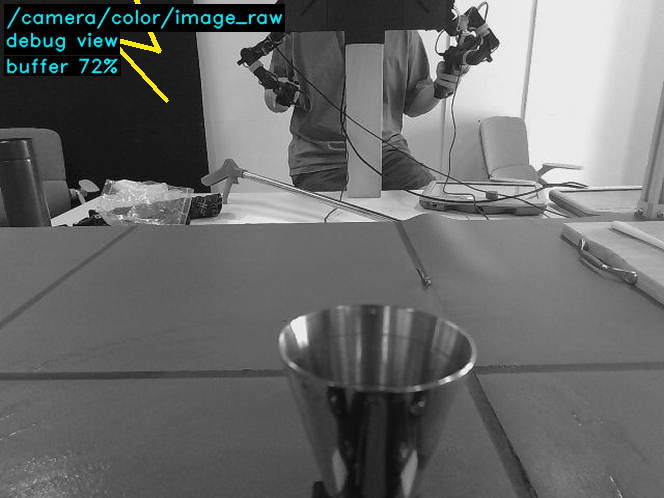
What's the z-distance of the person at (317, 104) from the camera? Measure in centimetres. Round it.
That's 157 cm.

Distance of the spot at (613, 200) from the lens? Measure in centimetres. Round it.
113 cm, roughly.

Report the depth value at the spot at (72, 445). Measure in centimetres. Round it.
29 cm or so.

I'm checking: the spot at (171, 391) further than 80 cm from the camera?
nope

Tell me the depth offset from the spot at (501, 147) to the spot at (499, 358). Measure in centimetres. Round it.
That's about -204 cm.

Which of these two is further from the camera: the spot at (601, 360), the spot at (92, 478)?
The spot at (601, 360) is further.

